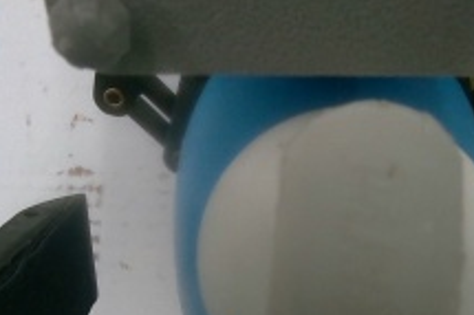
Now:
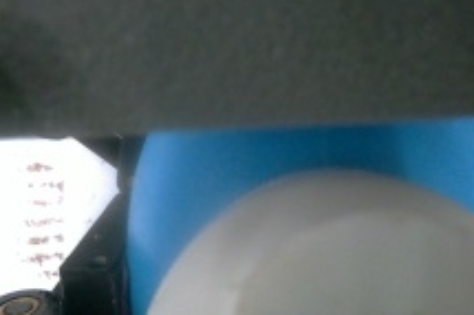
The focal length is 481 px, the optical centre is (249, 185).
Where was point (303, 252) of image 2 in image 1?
moved
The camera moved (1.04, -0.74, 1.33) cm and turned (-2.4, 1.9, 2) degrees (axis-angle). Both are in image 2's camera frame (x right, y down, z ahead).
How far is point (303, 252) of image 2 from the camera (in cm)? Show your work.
Match in image 1: it moved, so can't triangulate
Estimated depth ≈ 5.7 cm
